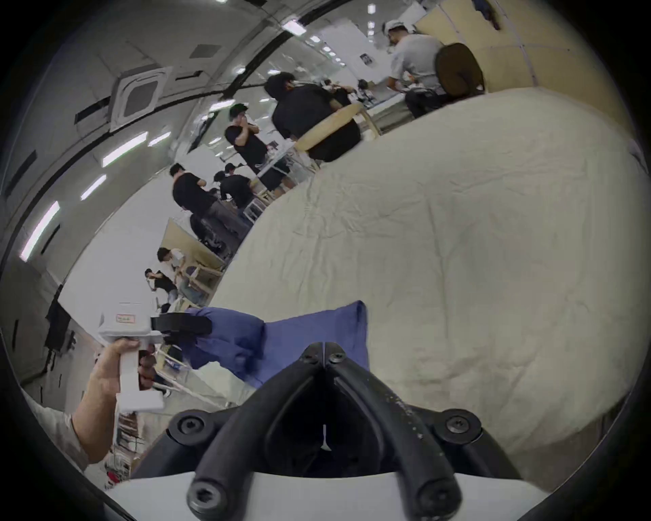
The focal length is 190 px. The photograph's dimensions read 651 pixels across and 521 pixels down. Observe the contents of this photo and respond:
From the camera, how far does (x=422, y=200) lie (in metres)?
0.354

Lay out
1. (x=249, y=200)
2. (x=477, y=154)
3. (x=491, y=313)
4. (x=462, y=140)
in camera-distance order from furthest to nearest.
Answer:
(x=249, y=200), (x=462, y=140), (x=477, y=154), (x=491, y=313)

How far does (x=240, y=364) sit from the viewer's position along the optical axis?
0.313 meters

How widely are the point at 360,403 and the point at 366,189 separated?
557 mm

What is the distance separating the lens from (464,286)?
0.210 meters

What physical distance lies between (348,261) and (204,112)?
26.622ft

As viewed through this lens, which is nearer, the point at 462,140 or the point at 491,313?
the point at 491,313

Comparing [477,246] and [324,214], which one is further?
[324,214]

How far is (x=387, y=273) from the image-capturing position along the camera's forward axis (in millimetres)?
311

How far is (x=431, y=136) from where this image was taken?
1.622ft

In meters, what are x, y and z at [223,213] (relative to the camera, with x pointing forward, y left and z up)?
(2.278, 1.354, 0.626)

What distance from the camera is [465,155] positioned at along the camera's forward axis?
33.9 cm

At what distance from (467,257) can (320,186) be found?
724 millimetres

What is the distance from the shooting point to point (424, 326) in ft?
0.714

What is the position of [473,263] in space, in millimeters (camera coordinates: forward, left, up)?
(217, -206, -3)

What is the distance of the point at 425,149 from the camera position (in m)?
0.470

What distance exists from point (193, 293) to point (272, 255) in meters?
3.188

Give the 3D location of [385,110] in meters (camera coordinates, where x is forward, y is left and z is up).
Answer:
(1.422, -0.576, 1.442)

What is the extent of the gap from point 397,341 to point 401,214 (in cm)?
25.6

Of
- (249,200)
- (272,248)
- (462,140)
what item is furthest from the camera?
(249,200)

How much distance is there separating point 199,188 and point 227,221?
0.603 meters

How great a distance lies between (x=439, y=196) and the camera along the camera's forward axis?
1.079 feet

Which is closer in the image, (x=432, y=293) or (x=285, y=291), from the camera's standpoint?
(x=432, y=293)
